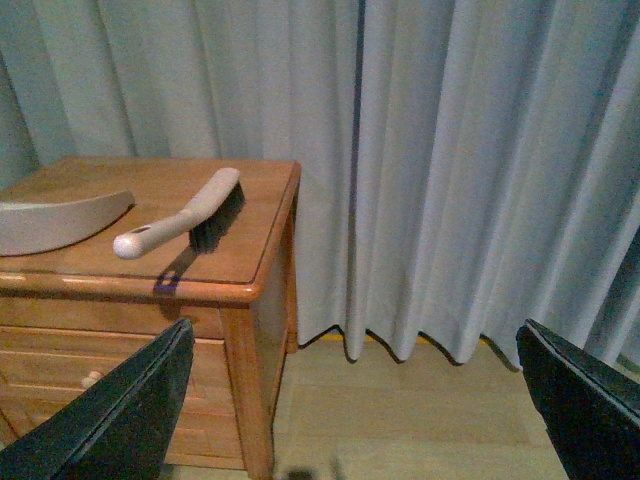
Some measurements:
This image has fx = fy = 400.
How long would a straight line from the surface at (x=155, y=217) to the surface at (x=56, y=64) be, in centimetres? Tell me briefly. -> About 37.4 centimetres, straight-line.
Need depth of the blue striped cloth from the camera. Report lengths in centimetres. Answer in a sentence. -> I can't find the blue striped cloth in this picture.
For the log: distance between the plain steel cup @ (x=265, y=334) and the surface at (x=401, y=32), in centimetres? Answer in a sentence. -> I don't see a plain steel cup.
Of the surface at (x=99, y=438) and the surface at (x=46, y=262), which has the smaller depth? Answer in a sentence. -> It's the surface at (x=99, y=438).
